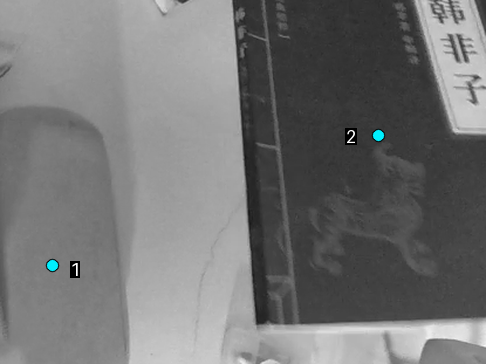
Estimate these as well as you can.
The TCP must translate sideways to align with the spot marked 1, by 88 millimetres to the left.
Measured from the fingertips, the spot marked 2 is 123 millimetres away.
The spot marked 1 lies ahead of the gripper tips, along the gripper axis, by 127 millimetres.
